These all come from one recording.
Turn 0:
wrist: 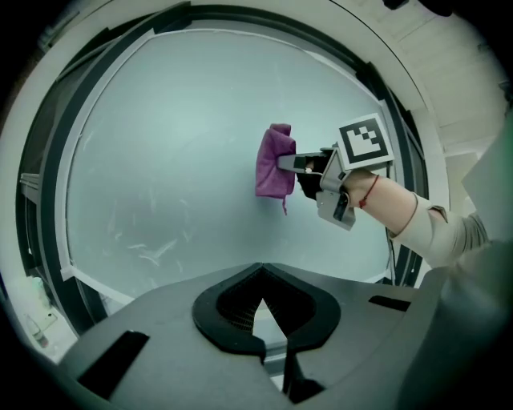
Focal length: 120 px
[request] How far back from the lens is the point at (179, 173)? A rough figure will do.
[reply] 0.25 m
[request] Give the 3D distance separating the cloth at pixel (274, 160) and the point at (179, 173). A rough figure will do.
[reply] 0.22 m
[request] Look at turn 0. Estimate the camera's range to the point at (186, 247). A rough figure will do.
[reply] 0.26 m
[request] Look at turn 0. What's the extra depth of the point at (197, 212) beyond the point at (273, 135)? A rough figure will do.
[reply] 0.06 m
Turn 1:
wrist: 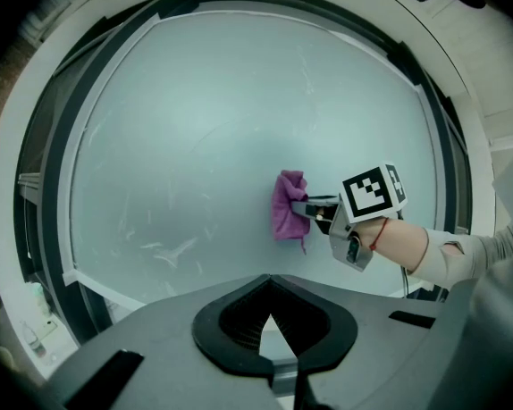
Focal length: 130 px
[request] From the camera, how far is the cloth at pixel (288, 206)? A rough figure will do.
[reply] 0.27 m
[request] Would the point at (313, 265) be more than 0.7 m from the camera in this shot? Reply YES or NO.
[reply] NO
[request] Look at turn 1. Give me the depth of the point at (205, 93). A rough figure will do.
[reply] 0.29 m
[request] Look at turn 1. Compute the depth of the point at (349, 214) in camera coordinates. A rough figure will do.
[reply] 0.15 m
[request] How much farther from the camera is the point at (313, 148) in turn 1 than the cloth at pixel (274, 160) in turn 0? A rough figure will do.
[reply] 0.07 m
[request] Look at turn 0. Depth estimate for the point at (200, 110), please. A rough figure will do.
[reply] 0.26 m
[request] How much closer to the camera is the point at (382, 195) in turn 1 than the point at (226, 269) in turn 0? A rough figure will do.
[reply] 0.15 m
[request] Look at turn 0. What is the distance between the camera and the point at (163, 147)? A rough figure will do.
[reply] 0.24 m
